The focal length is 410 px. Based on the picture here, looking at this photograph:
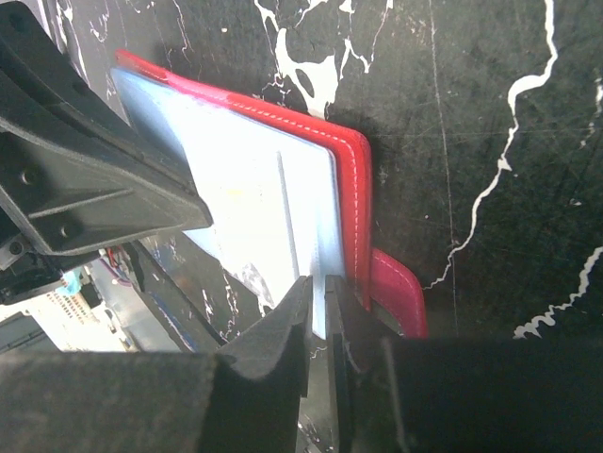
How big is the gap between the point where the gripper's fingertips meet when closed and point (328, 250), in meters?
0.016

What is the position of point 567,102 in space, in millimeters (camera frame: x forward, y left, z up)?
(72, -49, 23)

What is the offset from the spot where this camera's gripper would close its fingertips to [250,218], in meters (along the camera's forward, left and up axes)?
(0.020, 0.028, 0.024)

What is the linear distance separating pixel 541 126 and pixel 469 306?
0.179ft

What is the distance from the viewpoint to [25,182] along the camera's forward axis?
185 millimetres

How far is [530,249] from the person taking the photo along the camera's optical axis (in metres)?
0.091

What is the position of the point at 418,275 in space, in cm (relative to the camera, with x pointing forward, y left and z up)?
(12.3, -3.6, -1.5)

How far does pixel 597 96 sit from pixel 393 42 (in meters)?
0.046

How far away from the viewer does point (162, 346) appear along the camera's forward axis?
1.963ft

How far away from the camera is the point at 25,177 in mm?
184

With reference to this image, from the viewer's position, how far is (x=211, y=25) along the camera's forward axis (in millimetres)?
151

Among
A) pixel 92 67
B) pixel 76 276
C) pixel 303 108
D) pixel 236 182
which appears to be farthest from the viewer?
pixel 76 276

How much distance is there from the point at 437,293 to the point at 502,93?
2.40 inches

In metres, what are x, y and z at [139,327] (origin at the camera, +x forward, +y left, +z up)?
(0.692, 0.268, -0.167)

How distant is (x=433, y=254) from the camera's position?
11.5cm

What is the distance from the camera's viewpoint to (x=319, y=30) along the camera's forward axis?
0.111 meters

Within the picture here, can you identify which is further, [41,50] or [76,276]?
[76,276]

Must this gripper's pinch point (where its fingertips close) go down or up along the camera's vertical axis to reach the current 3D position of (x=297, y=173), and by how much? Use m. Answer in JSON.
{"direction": "up", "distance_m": 0.038}

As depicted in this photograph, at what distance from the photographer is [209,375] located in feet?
0.132

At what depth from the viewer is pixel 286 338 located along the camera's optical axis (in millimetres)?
89

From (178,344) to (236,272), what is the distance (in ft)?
1.065

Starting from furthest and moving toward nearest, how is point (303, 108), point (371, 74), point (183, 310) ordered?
point (183, 310), point (303, 108), point (371, 74)

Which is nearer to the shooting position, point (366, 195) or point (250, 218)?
point (366, 195)

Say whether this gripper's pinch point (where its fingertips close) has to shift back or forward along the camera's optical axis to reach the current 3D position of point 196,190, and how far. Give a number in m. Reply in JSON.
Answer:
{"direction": "forward", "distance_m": 0.045}

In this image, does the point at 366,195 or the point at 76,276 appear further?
the point at 76,276

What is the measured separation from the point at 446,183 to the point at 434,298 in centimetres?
3.9

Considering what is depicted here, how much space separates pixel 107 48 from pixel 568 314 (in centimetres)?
26.0
